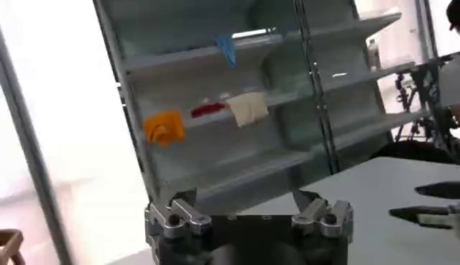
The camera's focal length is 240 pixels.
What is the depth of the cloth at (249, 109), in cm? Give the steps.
Physical span ≈ 15.3 cm
Edges: (244, 94), (253, 121)
Apparent span = √((253 - 244)² + (121 - 94)²) = 28 px
Distance from the camera = focal length × physical span / apparent span = 240 × 15.3 / 28 = 131.1 cm
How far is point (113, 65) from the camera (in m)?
0.979
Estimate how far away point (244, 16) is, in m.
1.669
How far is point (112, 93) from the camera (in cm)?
158.4
